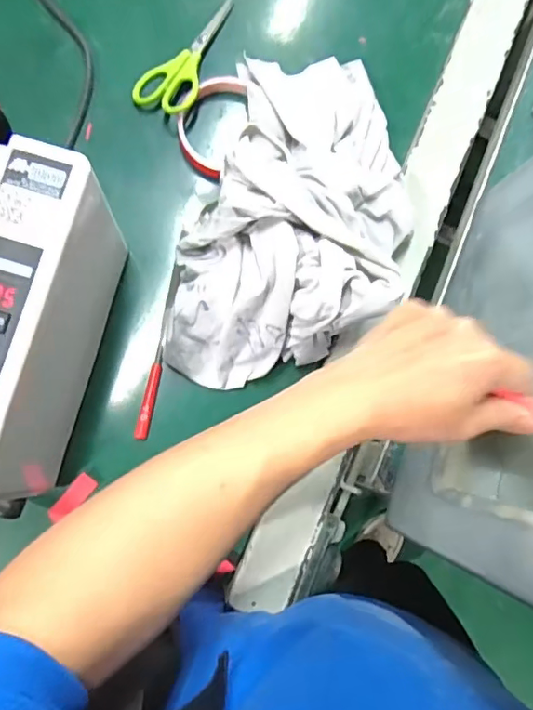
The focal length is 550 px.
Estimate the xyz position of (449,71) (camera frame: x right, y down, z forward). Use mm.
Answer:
(166, -258, 506)

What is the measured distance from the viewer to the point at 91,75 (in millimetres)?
473

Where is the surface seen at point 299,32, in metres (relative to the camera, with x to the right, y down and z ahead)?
(0.029, -0.293, 0.504)

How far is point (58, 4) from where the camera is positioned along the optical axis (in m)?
0.475

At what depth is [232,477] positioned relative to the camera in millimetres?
240

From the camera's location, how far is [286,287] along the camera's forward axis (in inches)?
15.33

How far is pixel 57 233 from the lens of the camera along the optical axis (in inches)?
12.21

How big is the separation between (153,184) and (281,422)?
0.294 metres

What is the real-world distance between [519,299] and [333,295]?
0.400 feet

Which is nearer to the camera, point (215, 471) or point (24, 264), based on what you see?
point (215, 471)

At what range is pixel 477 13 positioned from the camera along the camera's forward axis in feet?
1.694

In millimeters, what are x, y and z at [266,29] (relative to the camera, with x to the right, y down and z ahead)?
(0, -294, 501)

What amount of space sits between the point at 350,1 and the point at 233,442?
463 mm

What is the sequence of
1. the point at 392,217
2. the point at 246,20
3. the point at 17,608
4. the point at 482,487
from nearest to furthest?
the point at 17,608 < the point at 482,487 < the point at 392,217 < the point at 246,20

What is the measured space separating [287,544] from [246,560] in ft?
0.119

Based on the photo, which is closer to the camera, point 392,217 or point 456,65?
point 392,217

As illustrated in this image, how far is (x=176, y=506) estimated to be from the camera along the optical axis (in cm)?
22.9

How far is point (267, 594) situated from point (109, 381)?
213 millimetres

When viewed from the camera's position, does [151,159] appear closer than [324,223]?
No

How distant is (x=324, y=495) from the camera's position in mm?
437

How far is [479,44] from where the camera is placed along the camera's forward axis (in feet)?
1.678

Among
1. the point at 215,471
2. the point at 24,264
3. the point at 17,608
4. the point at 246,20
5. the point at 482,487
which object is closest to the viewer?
the point at 17,608

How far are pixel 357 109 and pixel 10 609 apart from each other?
0.440 meters
